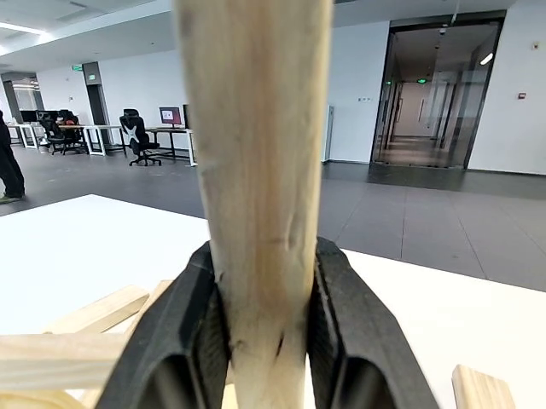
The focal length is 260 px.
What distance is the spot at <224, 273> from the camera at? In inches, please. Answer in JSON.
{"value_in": 2.4}
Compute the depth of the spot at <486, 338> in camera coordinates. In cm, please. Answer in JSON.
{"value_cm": 27.2}
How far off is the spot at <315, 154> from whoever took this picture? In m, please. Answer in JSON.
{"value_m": 0.053}
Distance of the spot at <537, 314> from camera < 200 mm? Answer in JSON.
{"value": false}
